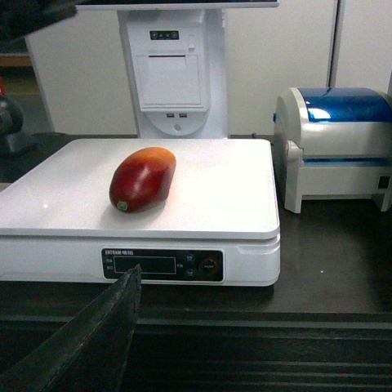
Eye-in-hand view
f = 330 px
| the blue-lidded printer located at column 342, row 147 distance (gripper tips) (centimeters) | 40.4 |
